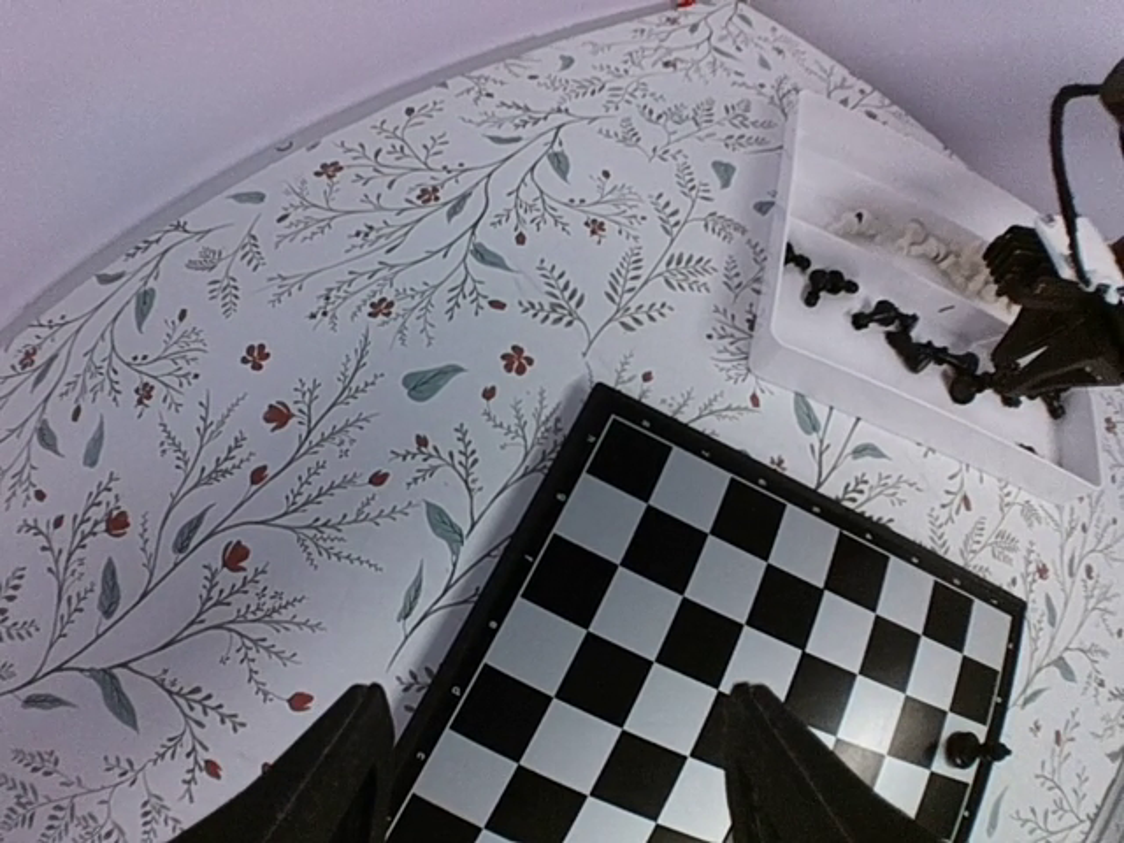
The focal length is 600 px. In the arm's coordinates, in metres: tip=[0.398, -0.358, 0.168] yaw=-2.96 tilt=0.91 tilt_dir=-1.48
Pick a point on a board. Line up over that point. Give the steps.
Board: pixel (673, 571)
Where the gripper would land: (518, 700)
Gap right in the picture ≈ 0.066 m
Gap up in the picture ≈ 0.055 m
Picture right, in the arm's axes = (cos(yaw), sin(yaw)) = (cos(-2.96), sin(-2.96)) = (-0.984, -0.181)
Picture up, in the arm's axes = (-sin(yaw), cos(yaw)) = (0.181, -0.984)
Move = gap right · picture right + gap up · picture up = 0.066 · (-0.984, -0.181) + 0.055 · (0.181, -0.984) = (-0.055, -0.066) m
New position = tip + move = (0.398, -0.358) + (-0.055, -0.066) = (0.343, -0.424) m
Length of the move = √((-0.055)² + (-0.066)²) = 0.086 m
Lined up before the move (within 0.02 m)? 0.086 ≥ 0.02, so no
